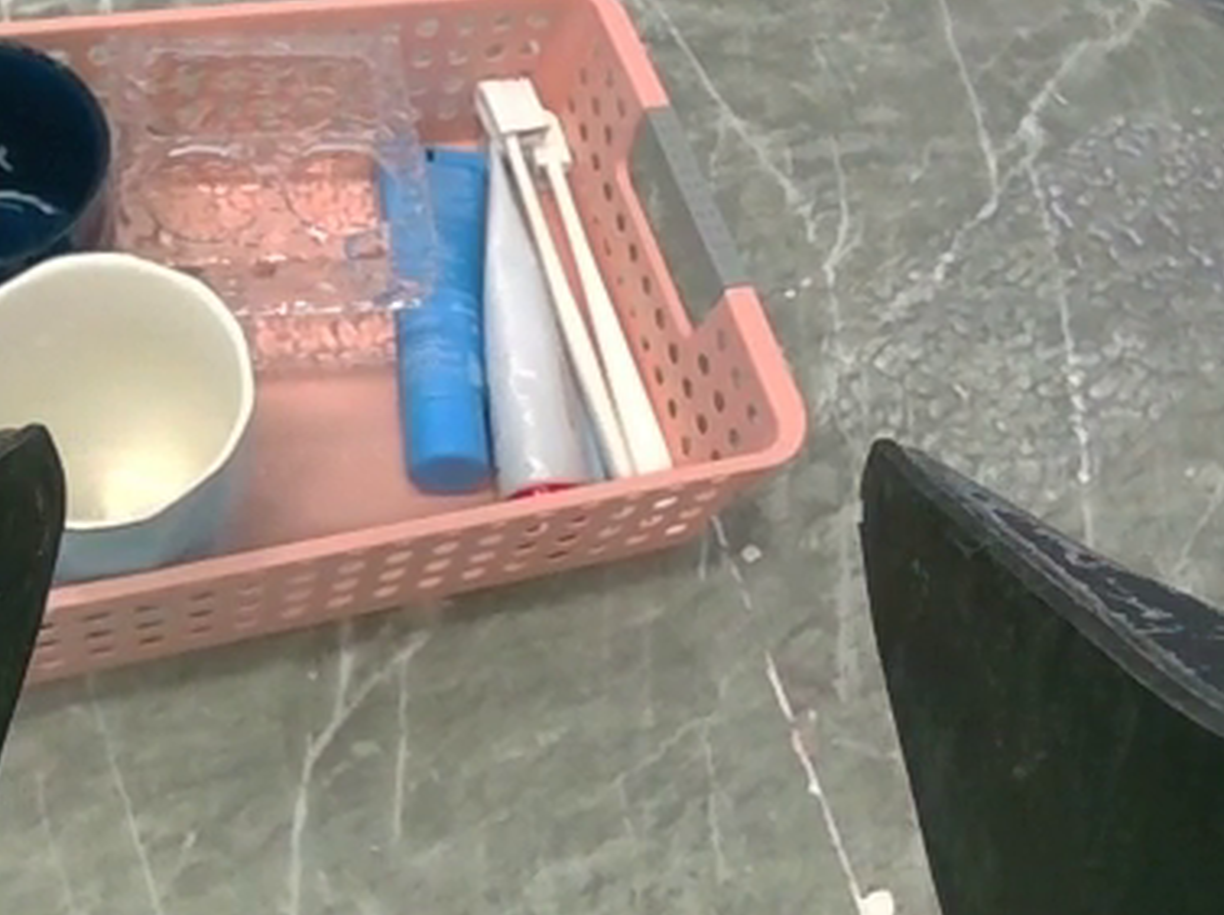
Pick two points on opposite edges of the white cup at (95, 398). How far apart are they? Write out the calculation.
Real span ≈ 8.9 cm
Opposite edges: (95, 254), (95, 575)
Apparent span = 575 - 254 = 321 px
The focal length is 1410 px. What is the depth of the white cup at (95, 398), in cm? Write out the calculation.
Distance from the camera = focal length · real span / apparent span = 1410 · 8.9 / 321 = 39.1 cm
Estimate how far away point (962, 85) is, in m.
0.674
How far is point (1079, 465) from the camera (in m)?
0.564
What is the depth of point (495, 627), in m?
0.477
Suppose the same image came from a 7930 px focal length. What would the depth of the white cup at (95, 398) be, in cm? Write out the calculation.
Distance from the camera = focal length · real span / apparent span = 7930 · 8.9 / 321 = 219.9 cm
